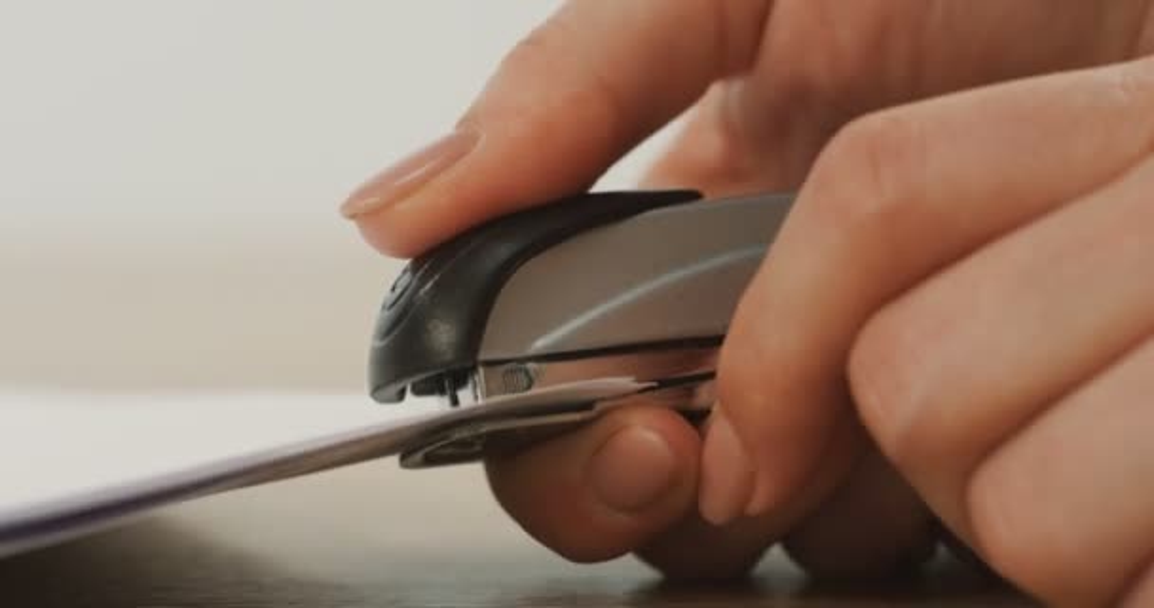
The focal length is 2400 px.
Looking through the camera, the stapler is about 260 mm away.
